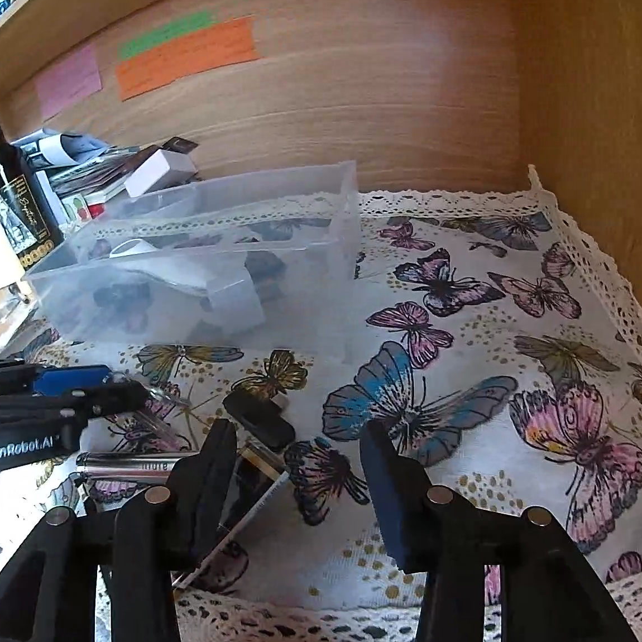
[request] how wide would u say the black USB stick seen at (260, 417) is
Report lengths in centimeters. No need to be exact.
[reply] 2 cm
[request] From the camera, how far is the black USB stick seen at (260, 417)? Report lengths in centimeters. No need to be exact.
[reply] 17 cm
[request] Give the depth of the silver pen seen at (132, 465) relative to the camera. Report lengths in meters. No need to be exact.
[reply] 0.15 m
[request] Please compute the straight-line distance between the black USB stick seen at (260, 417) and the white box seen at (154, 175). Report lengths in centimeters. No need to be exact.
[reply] 35 cm
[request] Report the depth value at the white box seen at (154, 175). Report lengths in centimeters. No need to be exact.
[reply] 36 cm
